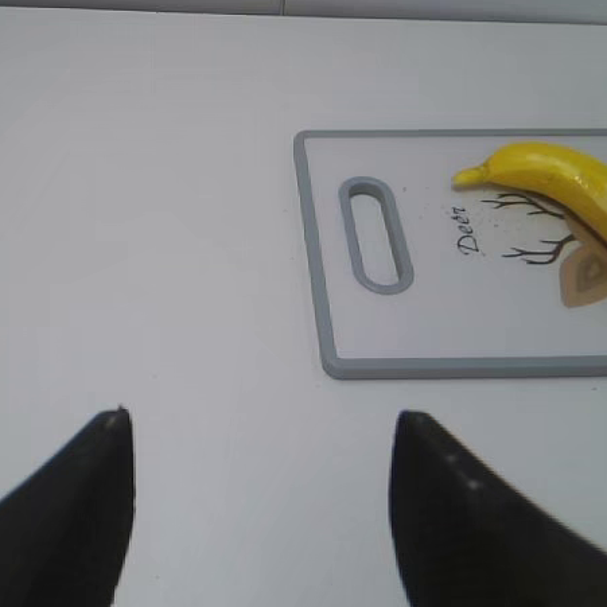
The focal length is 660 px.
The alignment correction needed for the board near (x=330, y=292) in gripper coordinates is 4.9 cm right and 8.2 cm down.
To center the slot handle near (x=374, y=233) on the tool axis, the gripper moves 8.4 cm right and 5.6 cm down.
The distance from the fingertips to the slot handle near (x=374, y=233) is 36.6 cm.
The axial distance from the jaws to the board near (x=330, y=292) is 30.1 cm.
